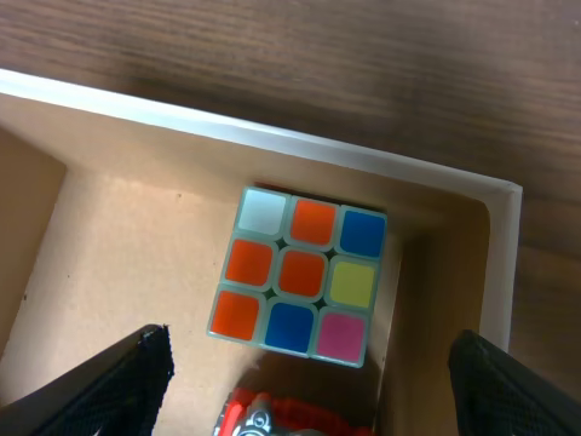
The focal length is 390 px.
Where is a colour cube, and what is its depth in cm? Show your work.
Pixel: (300, 273)
Endpoints: (284, 351), (314, 198)
Size in the image = √((314 − 284)² + (351 − 198)²) = 156 px
True size ≈ 5.6 cm
Distance = focal length × true size / size in the image = 390 × 5.6 / 156 = 14.0 cm
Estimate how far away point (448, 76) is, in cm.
22.4
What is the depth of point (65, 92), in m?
0.112
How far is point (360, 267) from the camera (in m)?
0.142
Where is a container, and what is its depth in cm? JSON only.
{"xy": [85, 179], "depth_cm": 20.0}
